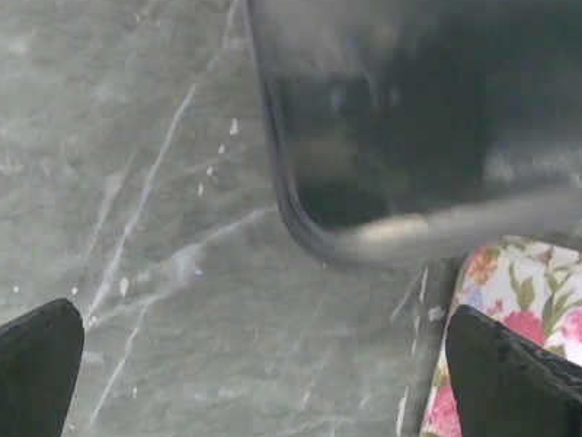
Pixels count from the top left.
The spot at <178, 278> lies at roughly 270 millimeters from the camera.
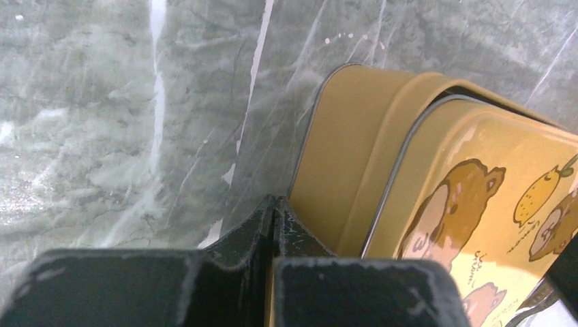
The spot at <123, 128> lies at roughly 109 millimeters from the camera.
